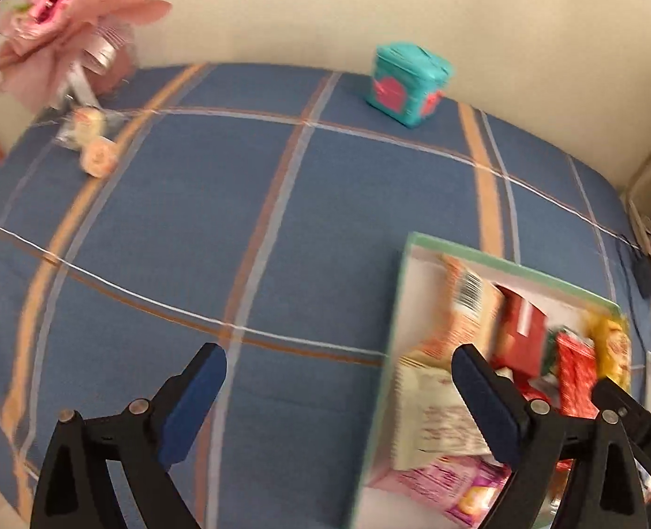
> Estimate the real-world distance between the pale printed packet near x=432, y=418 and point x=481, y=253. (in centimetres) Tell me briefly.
Best guess: 14 centimeters.
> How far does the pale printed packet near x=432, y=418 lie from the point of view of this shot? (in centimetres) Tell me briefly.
Its depth is about 14 centimeters.
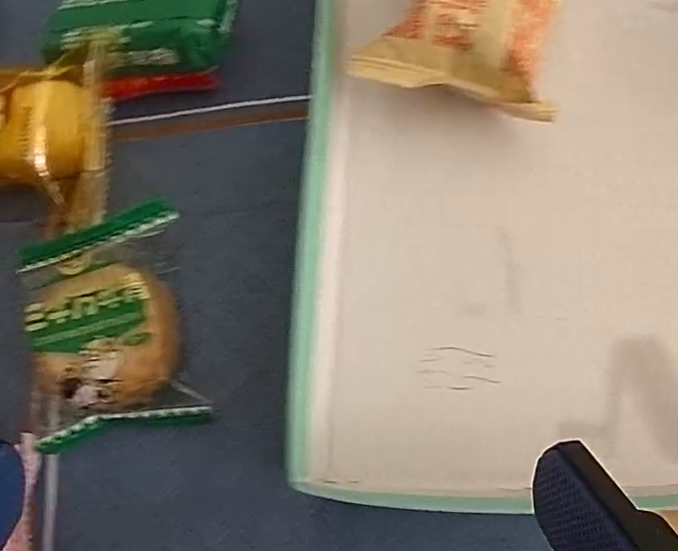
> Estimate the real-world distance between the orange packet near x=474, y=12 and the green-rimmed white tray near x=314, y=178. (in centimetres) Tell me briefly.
Best guess: 7 centimeters.
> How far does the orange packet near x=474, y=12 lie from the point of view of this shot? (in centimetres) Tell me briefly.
Its depth is about 18 centimeters.
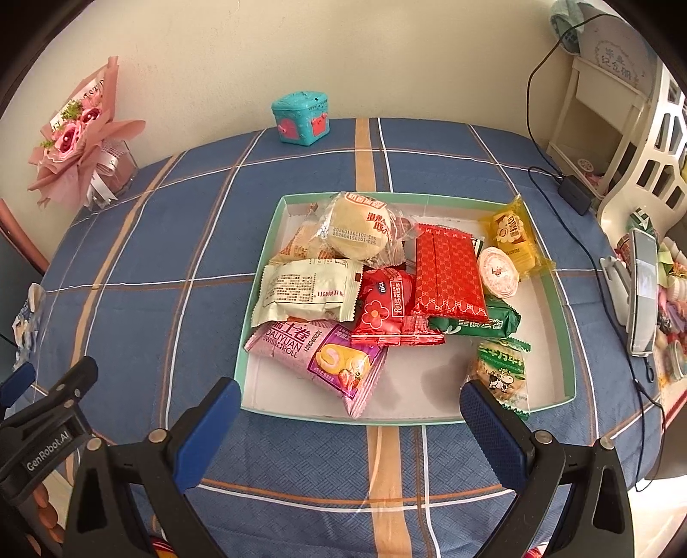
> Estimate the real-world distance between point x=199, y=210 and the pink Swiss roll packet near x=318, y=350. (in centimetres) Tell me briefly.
Best guess: 30 centimeters.
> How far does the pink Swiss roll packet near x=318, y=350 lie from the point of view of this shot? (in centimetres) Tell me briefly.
Its depth is about 19 centimeters.
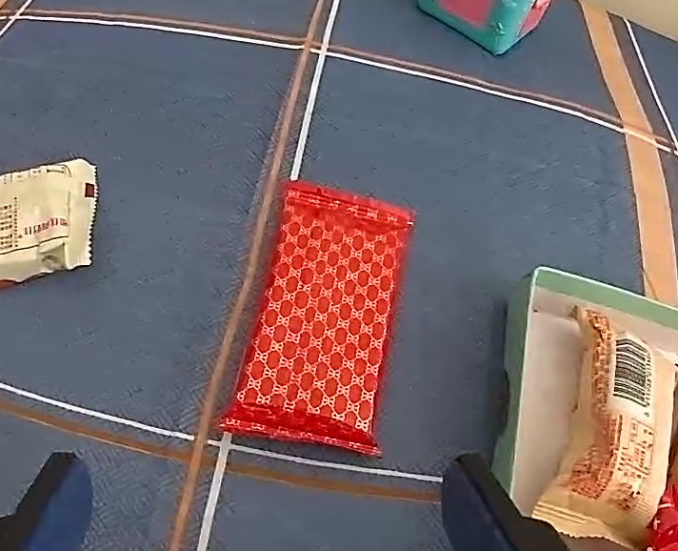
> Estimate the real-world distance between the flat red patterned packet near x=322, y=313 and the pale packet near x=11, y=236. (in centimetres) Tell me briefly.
Best guess: 14 centimeters.
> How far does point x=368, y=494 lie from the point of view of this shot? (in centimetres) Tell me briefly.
Its depth is about 21 centimeters.
